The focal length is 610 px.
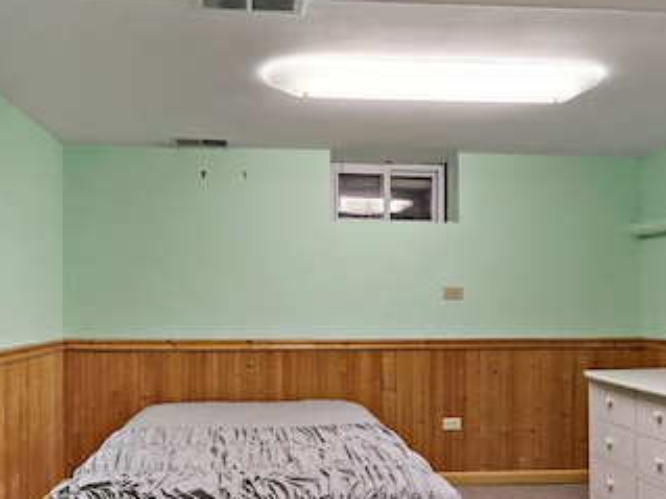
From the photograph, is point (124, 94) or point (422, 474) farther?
point (124, 94)

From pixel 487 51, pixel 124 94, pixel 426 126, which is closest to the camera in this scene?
pixel 487 51

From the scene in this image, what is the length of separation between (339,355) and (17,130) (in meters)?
2.43

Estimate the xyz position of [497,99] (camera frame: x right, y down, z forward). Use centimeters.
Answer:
(80, -72, 303)

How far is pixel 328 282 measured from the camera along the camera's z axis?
4244 mm

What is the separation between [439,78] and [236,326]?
2.19 meters

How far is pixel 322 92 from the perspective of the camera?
9.56 ft

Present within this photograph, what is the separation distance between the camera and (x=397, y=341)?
4.26 meters

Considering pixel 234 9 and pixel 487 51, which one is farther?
pixel 487 51

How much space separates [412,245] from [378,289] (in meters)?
0.39

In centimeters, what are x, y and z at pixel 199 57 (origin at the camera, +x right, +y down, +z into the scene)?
(-58, -81, 263)

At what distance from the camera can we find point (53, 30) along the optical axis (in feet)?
7.78

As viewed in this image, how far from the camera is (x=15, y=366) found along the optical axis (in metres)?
3.19

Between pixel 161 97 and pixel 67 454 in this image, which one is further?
pixel 67 454

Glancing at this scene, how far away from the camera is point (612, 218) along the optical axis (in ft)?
14.8

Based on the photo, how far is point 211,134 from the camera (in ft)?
12.7

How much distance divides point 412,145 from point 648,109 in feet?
4.63

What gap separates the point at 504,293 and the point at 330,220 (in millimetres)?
1353

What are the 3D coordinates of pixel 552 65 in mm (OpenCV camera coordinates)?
(960, -800, 2758)

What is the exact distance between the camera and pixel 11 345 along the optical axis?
317 centimetres

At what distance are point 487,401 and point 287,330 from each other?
1505 mm

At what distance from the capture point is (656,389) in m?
3.23

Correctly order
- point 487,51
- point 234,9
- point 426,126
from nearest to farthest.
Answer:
point 234,9 < point 487,51 < point 426,126
